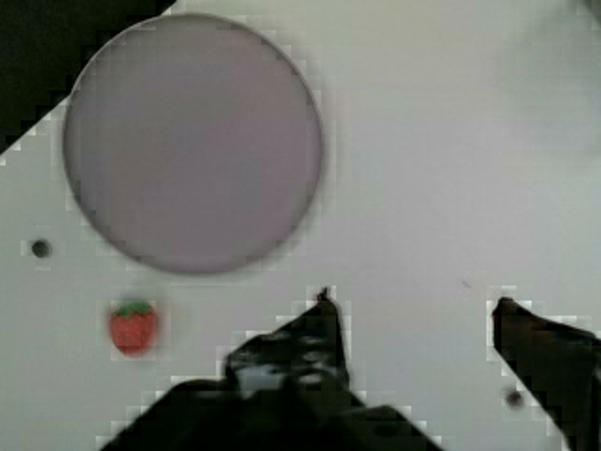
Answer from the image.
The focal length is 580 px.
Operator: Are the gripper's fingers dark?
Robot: Yes, the gripper's fingers look black.
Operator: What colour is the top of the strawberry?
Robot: The leafy top of the strawberry is green.
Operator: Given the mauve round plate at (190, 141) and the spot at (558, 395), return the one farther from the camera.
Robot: the mauve round plate at (190, 141)
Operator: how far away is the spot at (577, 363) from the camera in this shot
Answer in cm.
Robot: 13.3 cm
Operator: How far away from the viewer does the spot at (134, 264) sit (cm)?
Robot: 51.3 cm
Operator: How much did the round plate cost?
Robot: Can't tell from the photo.
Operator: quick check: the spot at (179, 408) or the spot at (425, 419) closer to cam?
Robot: the spot at (179, 408)
